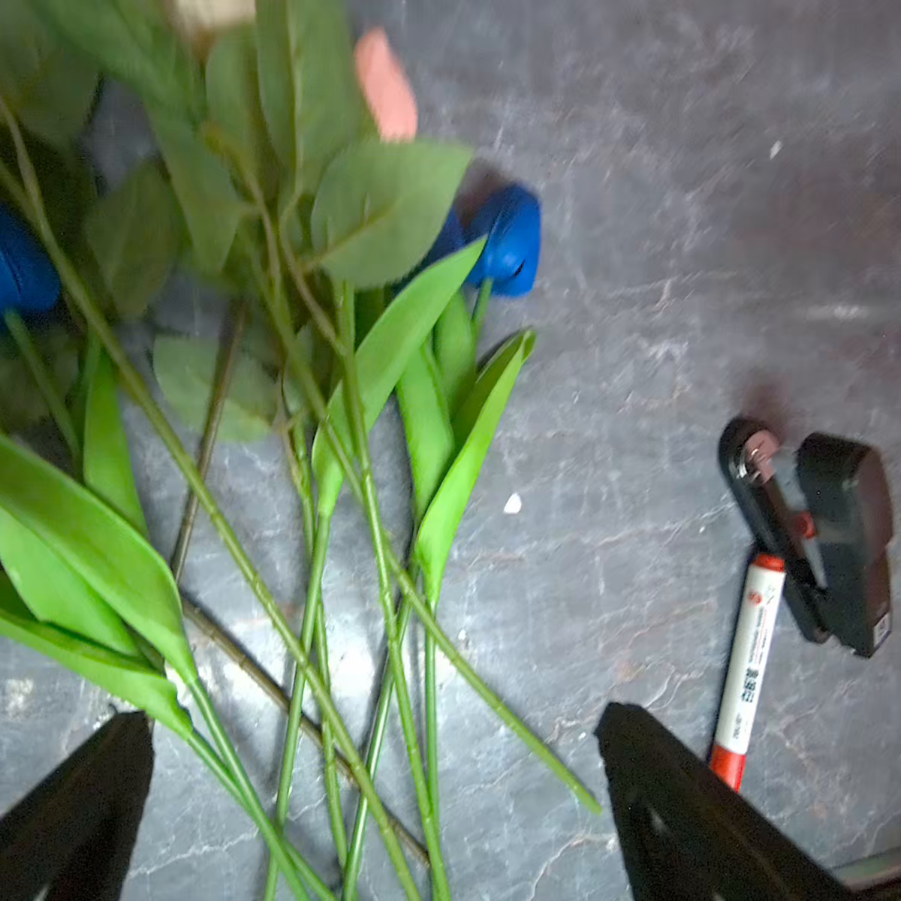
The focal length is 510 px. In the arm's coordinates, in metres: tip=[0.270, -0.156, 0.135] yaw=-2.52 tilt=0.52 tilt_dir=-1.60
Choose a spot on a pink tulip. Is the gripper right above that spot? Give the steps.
Pink tulip: at (380, 70)
Where the gripper would land: (280, 559)
Error right in the image ≈ 0.032 m
Error up in the image ≈ 0.168 m
Image right, in the arm's axes = (cos(yaw), sin(yaw)) = (cos(-2.52), sin(-2.52)) = (-0.813, -0.582)
Image up, in the arm's axes = (-sin(yaw), cos(yaw)) = (0.582, -0.813)
Move = error right × image right + error up × image up = 0.032 × (-0.813, -0.582) + 0.168 × (0.582, -0.813) = (0.072, -0.155) m
Goal = tip + move = (0.270, -0.156) + (0.072, -0.155) = (0.342, -0.311) m
Distance to move = √(0.072² + (-0.155)²) = 0.171 m
Lined up (within 0.02 m)? 0.171 ≥ 0.02, so no
